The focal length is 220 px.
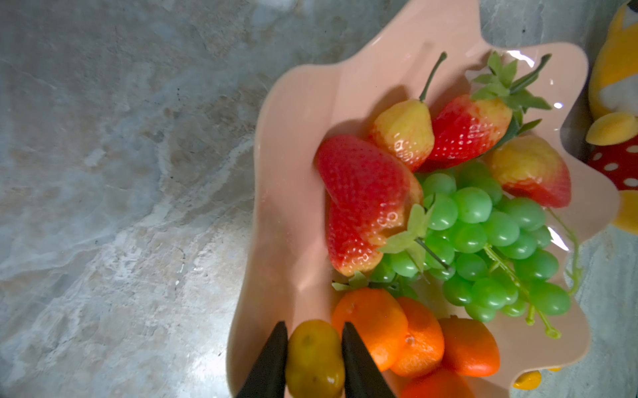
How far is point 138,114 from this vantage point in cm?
12.1

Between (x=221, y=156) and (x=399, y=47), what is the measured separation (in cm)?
11.0

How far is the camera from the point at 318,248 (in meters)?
0.135

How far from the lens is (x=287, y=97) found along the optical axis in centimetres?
8.1

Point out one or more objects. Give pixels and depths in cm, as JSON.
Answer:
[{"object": "tangerines", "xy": [371, 323], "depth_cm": 11.5}, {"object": "little kumquat", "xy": [315, 358], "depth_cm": 7.6}, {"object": "fruit bowl", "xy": [286, 172], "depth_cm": 9.8}]

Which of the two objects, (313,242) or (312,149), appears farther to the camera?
(313,242)

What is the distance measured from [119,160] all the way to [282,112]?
0.332ft

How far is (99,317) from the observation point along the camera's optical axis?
0.123m

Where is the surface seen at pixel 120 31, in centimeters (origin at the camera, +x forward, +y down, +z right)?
(11.6, -8.4, -10.0)

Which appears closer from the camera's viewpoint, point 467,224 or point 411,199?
point 411,199

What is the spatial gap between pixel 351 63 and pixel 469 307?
0.542ft

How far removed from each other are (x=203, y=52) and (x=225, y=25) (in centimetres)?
2.0

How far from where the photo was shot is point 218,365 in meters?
0.145

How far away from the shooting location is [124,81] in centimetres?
11.8

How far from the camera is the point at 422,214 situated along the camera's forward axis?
0.326ft

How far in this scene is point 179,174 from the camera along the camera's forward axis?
129 millimetres

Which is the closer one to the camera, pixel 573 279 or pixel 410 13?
pixel 410 13

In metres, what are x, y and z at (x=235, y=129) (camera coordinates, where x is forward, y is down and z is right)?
(0.137, -0.043, -0.048)
